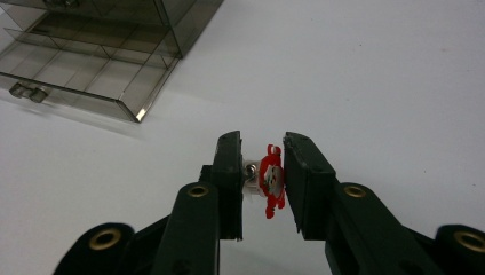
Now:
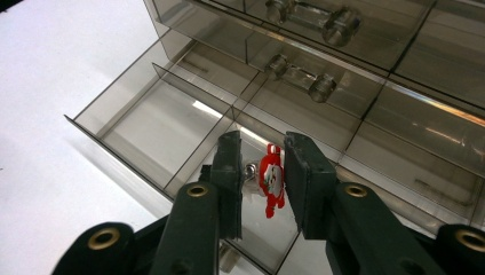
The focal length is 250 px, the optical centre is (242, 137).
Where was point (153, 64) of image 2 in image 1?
[6, 29]
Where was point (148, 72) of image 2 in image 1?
[4, 35]
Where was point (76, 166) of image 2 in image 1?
out of view
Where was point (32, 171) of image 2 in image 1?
out of view
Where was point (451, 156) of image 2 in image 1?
[134, 18]
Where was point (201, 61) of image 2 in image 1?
[48, 28]
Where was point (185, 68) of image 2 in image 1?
[38, 33]
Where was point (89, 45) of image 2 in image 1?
out of view
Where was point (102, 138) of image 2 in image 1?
out of view
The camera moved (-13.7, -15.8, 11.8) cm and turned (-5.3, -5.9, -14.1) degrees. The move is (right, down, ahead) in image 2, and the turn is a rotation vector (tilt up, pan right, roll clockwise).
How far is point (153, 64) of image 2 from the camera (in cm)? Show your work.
Same point in image 1: (6, 29)
Lens distortion: small
Corrected for the turn = (6, 29) rotated by (5.3, 5.9, 14.1) degrees = (73, -40)
Shift in y = -40 - 64 = -104 px
Pixels from centre = -40 - 137 = -177 px
Depth = (focal length · move down - pixels from centre · move ahead) / shift = (250 · (-15.8) - (-177) · 11.8) / (-104) = (-3950 - (-2088.6)) / (-104) = -1861.4 / (-104) = 17.9 cm
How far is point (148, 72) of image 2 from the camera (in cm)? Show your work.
Same point in image 1: (4, 35)
Lens distortion: small
Corrected for the turn = (4, 35) rotated by (5.3, 5.9, 14.1) degrees = (71, -34)
Shift in y = -34 - 72 = -106 px
Pixels from centre = -34 - 137 = -171 px
Depth = (focal length · move down - pixels from centre · move ahead) / shift = (250 · (-15.8) - (-171) · 11.8) / (-106) = (-3950 - (-2017.8)) / (-106) = -1932.2 / (-106) = 18.2 cm
